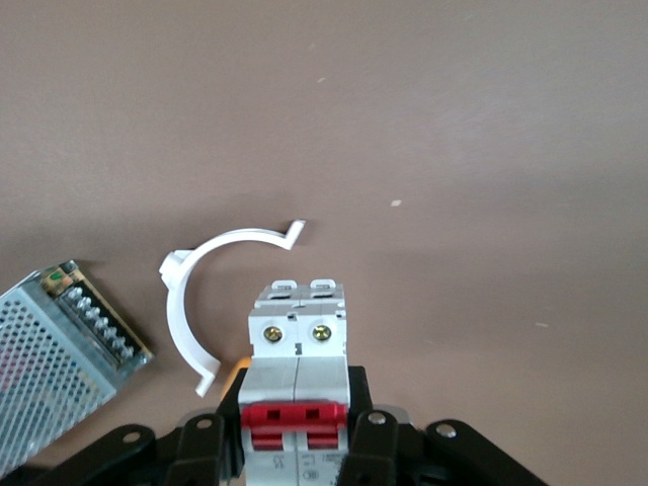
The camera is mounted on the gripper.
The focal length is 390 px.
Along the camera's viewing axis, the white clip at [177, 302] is 0.287 m out.
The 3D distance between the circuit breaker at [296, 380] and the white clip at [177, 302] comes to 0.185 m.
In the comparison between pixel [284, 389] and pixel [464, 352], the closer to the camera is pixel [284, 389].
